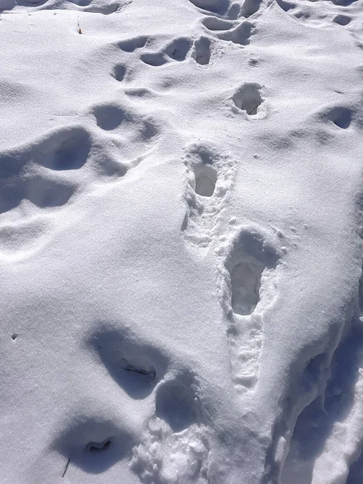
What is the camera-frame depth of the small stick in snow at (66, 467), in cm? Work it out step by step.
Edge pixels: (70, 457), (62, 477)
Real size parallel to the image plane ≈ 5.8 cm
Size in pixels = √((70 - 62)² + (477 - 457)²) = 22 px
Focal length ≈ 430 px
Distance from the camera = focal length · real size / size in pixels = 430 · 5.8 / 22 = 113.4 cm
